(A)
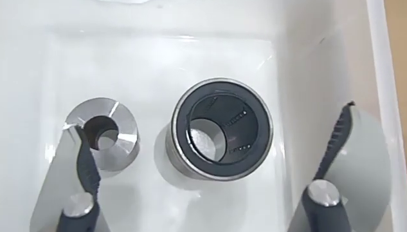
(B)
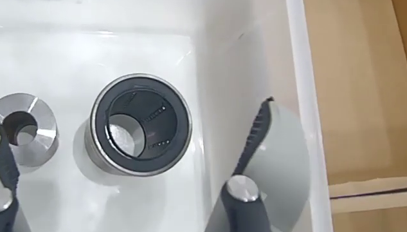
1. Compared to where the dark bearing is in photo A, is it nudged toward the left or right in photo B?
left
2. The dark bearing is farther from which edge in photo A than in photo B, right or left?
left
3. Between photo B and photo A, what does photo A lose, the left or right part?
right
